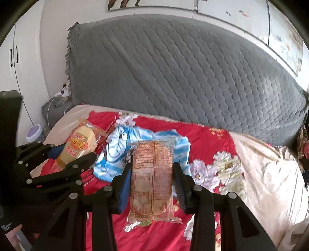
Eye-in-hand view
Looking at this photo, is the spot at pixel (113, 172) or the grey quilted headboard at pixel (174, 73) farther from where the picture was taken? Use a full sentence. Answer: Of the two, the spot at pixel (113, 172) and the grey quilted headboard at pixel (174, 73), the farther is the grey quilted headboard at pixel (174, 73).
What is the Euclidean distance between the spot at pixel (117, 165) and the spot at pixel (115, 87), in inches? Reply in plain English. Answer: Straight-line distance, the spot at pixel (117, 165) to the spot at pixel (115, 87): 18 inches.
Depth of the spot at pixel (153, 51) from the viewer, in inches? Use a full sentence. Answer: Seen from the camera, the spot at pixel (153, 51) lies at a depth of 19 inches.
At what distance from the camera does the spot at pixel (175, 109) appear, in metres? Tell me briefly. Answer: The depth of the spot at pixel (175, 109) is 0.64 metres.
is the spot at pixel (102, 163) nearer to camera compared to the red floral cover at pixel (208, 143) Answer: Yes.
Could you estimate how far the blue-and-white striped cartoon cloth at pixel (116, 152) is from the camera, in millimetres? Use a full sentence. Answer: Along the camera's viewing axis, the blue-and-white striped cartoon cloth at pixel (116, 152) is 451 millimetres out.
